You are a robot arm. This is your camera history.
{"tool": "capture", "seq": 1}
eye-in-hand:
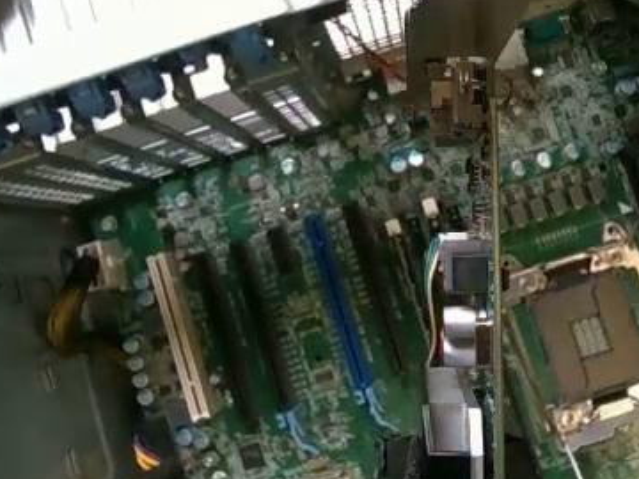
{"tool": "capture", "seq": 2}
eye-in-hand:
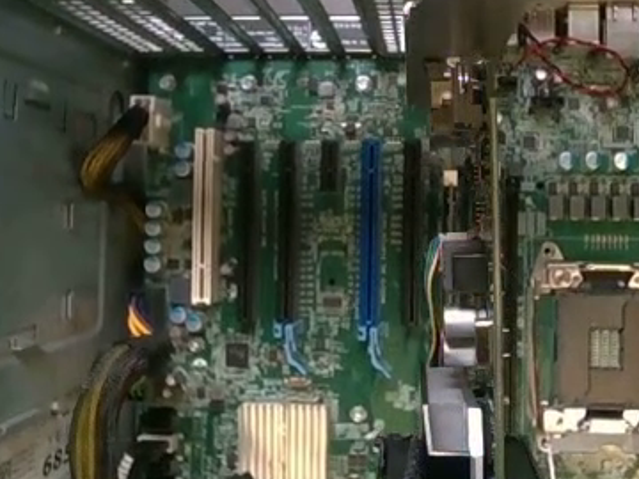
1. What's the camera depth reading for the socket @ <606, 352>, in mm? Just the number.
331
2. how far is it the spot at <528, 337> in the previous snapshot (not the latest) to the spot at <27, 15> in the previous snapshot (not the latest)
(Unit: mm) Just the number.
338
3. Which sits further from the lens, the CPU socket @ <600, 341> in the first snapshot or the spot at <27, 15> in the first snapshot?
spot at <27, 15> in the first snapshot
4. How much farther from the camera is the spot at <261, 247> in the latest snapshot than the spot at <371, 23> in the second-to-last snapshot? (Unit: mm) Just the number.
66
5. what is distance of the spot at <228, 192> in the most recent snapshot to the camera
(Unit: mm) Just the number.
362
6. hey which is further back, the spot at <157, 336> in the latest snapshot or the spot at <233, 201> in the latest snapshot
spot at <233, 201> in the latest snapshot
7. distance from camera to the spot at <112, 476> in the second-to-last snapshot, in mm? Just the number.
351
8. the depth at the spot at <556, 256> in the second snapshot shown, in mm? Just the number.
334
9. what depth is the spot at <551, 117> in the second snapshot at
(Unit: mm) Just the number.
334
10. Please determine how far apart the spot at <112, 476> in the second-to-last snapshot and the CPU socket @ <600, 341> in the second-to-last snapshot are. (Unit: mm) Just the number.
247
